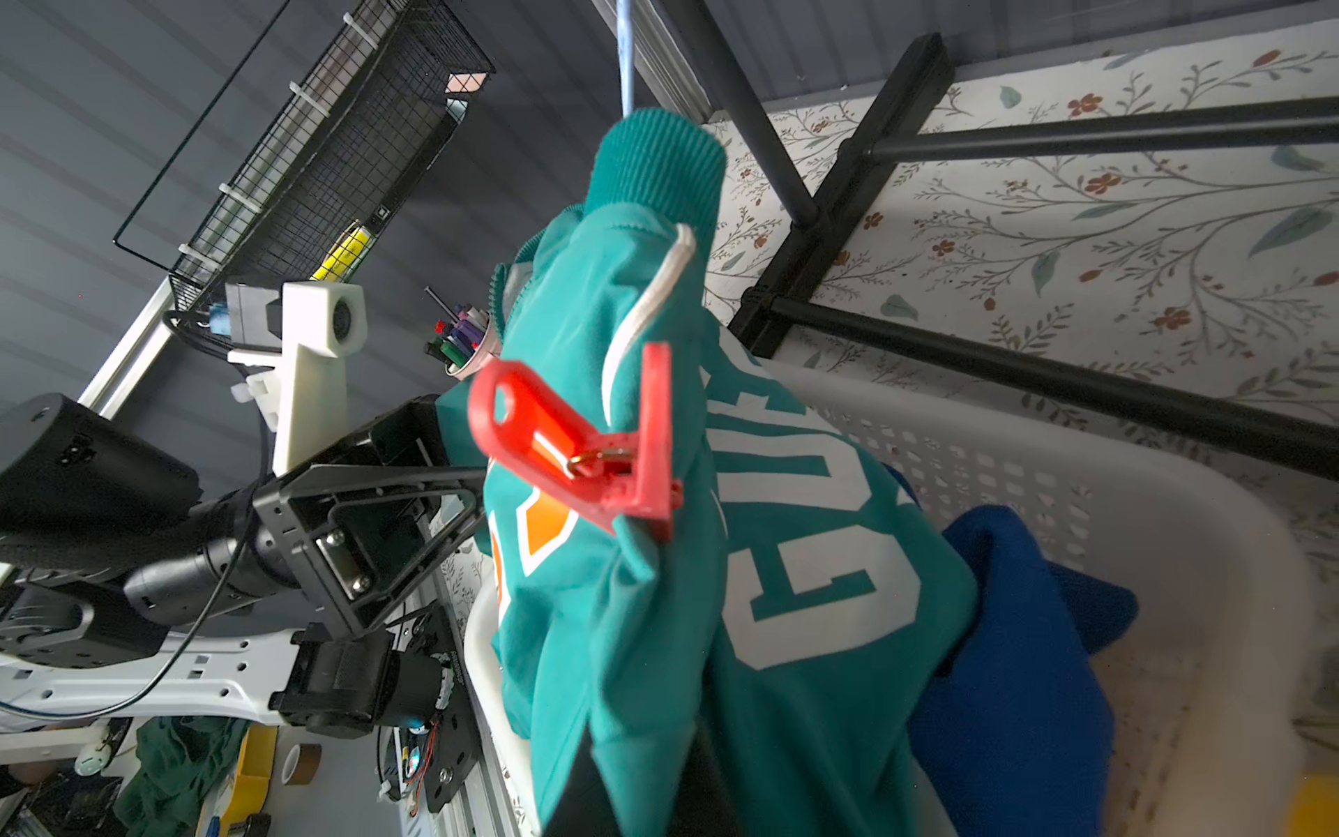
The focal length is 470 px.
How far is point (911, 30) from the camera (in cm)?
46.0
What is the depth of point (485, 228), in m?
0.656
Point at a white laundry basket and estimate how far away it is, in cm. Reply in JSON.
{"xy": [1127, 513], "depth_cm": 16.3}
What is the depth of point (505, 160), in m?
0.641
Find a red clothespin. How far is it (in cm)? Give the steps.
Pixel: (607, 475)
Endpoints: (492, 457), (672, 441)
Span in the image = √((672 − 492)² + (457 − 441)²) = 181 px
True span ≈ 2.9 cm
Distance = focal length × true span ÷ span in the image = 470 × 2.9 ÷ 181 = 7.5 cm
